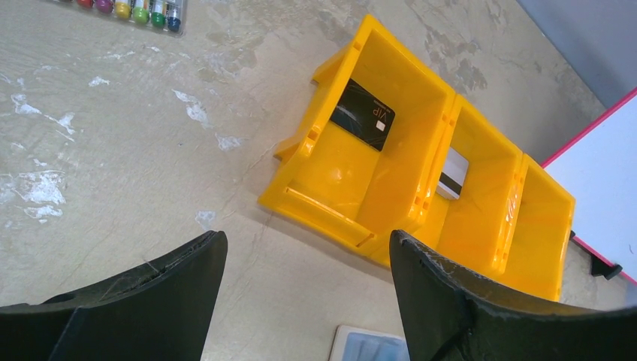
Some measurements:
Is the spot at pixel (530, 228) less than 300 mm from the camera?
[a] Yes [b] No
b
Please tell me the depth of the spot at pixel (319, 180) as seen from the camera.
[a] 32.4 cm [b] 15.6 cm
a
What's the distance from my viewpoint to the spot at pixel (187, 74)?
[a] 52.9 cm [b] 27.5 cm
b
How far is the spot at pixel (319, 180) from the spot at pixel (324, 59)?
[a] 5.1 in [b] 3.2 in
a
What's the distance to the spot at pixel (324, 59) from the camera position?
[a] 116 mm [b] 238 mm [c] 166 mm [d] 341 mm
d
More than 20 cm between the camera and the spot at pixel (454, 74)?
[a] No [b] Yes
b
